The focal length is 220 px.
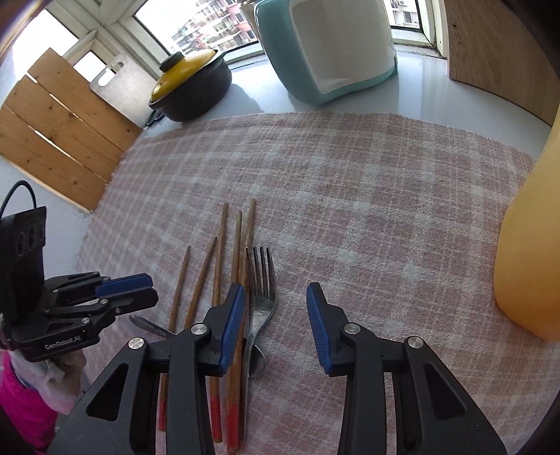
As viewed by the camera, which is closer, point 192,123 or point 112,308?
point 112,308

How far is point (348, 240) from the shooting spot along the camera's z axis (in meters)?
0.147

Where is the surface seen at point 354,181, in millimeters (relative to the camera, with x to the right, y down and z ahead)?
(62, -41, 160)

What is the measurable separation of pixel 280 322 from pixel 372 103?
233mm

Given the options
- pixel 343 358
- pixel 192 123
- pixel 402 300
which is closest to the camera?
pixel 343 358

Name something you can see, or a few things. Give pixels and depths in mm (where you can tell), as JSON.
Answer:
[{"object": "fork", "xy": [260, 279], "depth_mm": 161}, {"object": "cup", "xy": [528, 245]}, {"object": "chopsticks", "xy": [219, 266], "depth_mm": 183}]

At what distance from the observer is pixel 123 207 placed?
0.323 meters

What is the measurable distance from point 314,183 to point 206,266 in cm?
12.1

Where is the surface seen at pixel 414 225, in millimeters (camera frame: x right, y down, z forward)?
(98, -5, 130)

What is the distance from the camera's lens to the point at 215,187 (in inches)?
8.85

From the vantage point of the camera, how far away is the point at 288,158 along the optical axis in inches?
7.77

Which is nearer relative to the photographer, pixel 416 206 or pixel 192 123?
pixel 416 206

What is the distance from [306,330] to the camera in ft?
0.446

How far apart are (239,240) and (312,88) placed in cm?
15.6

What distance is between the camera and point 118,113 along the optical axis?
1.276 ft

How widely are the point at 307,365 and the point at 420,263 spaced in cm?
10.3

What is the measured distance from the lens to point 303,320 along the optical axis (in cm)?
13.9

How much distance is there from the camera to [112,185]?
0.402 metres
